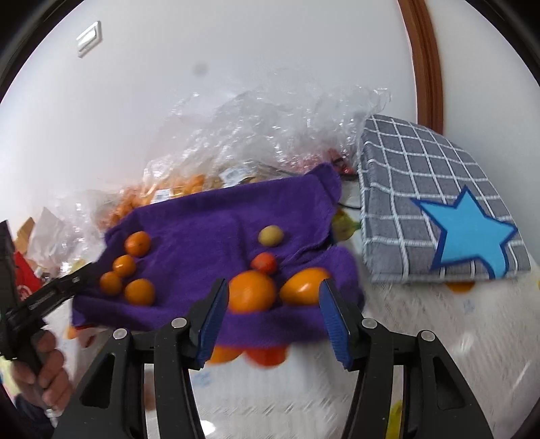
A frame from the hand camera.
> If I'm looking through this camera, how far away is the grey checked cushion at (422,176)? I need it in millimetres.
235 mm
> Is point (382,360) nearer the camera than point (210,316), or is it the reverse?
point (382,360)
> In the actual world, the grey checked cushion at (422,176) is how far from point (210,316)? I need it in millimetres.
306 mm
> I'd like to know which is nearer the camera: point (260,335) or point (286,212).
point (260,335)
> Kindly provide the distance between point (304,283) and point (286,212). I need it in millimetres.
136 mm
